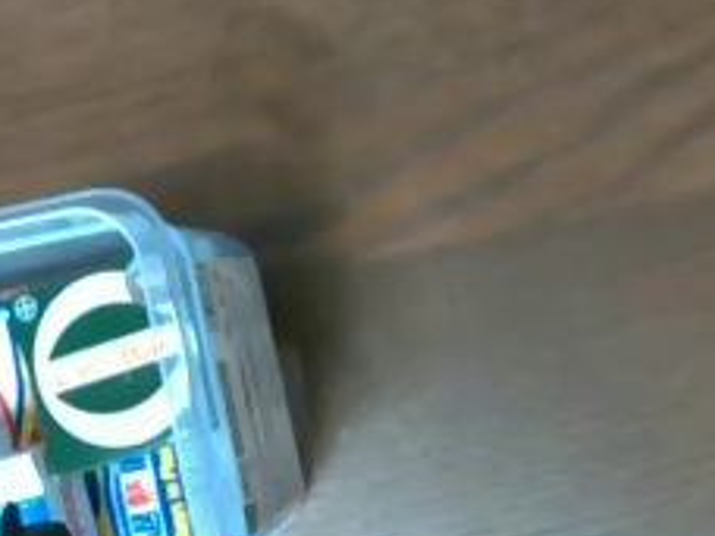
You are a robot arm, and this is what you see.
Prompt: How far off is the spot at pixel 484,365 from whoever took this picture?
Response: It's 37.6 centimetres away.

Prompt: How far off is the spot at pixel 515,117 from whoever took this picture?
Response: It's 37.1 centimetres away.

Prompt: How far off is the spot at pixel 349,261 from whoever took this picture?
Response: It's 39.1 centimetres away.

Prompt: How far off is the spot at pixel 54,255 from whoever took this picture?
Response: It's 40.5 centimetres away.

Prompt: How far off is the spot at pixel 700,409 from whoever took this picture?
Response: It's 35.1 centimetres away.

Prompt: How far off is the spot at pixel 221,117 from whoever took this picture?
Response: It's 40.6 centimetres away.

